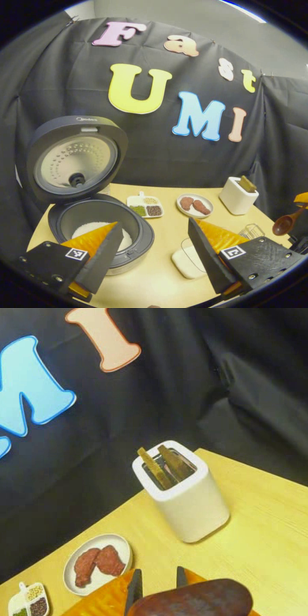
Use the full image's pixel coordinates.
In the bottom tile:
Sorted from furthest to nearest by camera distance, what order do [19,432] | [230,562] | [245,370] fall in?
1. [245,370]
2. [19,432]
3. [230,562]

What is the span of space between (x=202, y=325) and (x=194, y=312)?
0.07 metres

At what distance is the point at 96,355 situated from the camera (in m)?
0.78

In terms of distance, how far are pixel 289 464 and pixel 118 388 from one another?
2.394 ft

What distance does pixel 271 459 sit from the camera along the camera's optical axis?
38.47 inches

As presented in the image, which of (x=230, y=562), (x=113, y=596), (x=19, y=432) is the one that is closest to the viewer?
(x=113, y=596)

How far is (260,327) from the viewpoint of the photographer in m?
0.68

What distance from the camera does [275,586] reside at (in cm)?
34.2

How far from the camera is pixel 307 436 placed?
0.81 m

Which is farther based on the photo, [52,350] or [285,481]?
[52,350]

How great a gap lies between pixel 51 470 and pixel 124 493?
10.90 inches

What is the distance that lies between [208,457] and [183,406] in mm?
292

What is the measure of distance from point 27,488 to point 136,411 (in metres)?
0.47

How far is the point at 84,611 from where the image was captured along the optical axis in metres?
0.09

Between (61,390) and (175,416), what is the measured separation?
44.4 centimetres

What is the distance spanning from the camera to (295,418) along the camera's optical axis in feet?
2.62

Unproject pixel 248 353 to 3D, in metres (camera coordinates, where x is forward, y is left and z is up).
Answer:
(0.794, -0.339, 0.449)

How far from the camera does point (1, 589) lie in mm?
625

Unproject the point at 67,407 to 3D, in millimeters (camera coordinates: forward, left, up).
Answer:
(756, 275, 198)

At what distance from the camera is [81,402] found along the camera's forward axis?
777 millimetres

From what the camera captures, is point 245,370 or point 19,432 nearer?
point 19,432

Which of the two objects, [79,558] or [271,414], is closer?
[79,558]

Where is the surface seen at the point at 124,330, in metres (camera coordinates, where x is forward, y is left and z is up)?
(0.809, 0.108, 0.548)
